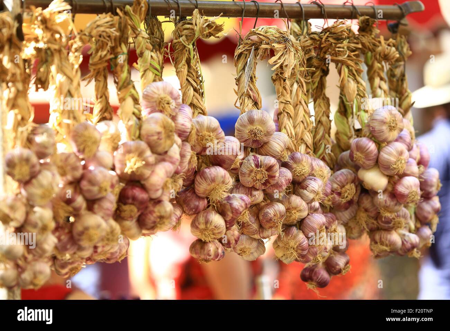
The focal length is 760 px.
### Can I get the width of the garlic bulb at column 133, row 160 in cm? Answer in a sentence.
A grasp on the garlic bulb at column 133, row 160 requires a jaw opening of about 5.1 centimeters.

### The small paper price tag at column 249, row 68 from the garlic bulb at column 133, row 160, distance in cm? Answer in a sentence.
The direct distance between the small paper price tag at column 249, row 68 and the garlic bulb at column 133, row 160 works out to 23.9 centimeters.

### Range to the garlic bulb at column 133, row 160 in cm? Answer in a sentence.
The garlic bulb at column 133, row 160 is at a depth of 92.4 centimeters.

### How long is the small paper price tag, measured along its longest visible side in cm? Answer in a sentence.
Tip to tip, the small paper price tag measures about 6.5 centimeters.

